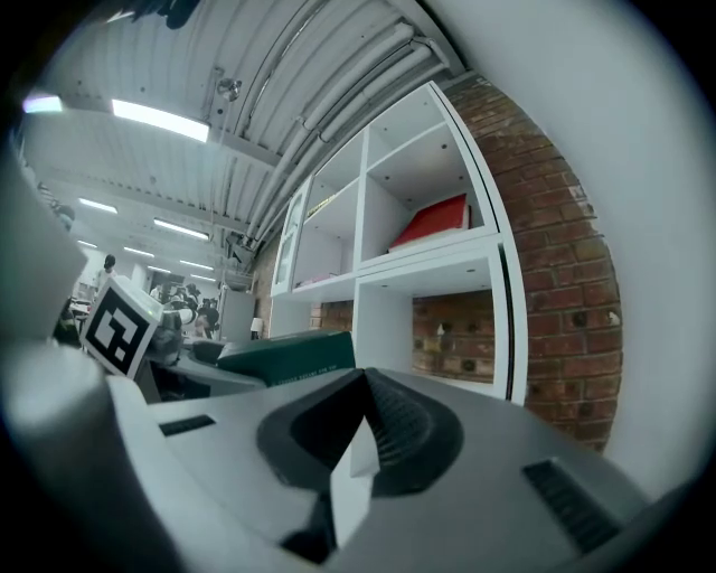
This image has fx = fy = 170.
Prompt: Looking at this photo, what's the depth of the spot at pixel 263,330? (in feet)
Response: About 7.4 ft from the camera.

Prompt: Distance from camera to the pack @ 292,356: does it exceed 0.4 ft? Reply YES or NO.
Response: YES

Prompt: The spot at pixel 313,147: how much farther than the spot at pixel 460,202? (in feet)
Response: The spot at pixel 313,147 is farther by 2.7 ft.

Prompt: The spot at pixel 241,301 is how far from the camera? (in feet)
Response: Estimated at 8.4 ft.

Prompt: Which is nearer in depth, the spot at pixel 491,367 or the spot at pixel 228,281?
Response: That's the spot at pixel 491,367.

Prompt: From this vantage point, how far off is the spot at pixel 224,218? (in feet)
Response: Around 9.5 ft.

